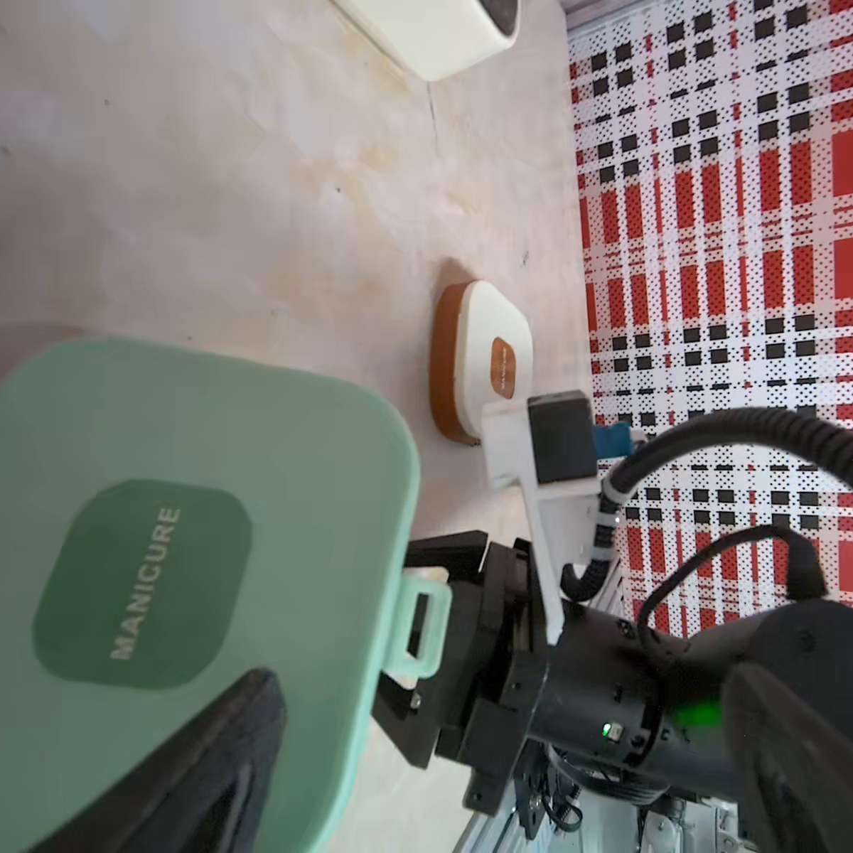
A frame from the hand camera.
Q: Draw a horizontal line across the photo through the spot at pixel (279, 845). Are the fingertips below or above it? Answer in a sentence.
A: The fingertips appear above the spot at pixel (279, 845) in the photo.
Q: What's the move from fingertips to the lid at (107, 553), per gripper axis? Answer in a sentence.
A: To land the fingertips on the lid at (107, 553), translate the gripper 8.2cm left, 2.0cm up and 1.6cm forward.
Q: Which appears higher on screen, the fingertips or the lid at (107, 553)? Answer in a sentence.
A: In the picture, the lid at (107, 553) appears higher than the fingertips.
